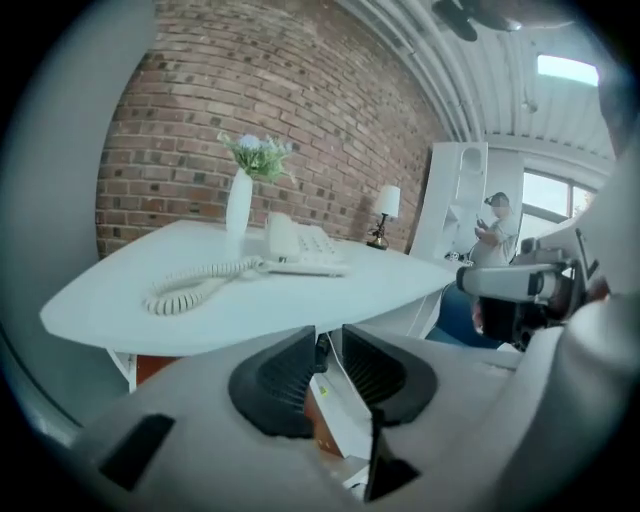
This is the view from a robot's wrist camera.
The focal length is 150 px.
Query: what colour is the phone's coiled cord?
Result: The coiled cord is off-white.
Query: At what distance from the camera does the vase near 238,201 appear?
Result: 41.8 cm
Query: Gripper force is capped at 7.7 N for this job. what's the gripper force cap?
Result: 7.7 N
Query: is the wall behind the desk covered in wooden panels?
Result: No, it's brick.
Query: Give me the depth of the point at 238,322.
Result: 12.4 cm
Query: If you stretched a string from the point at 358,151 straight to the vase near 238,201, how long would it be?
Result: 76.1 cm
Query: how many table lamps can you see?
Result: Just one.
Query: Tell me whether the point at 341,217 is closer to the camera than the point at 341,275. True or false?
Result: False
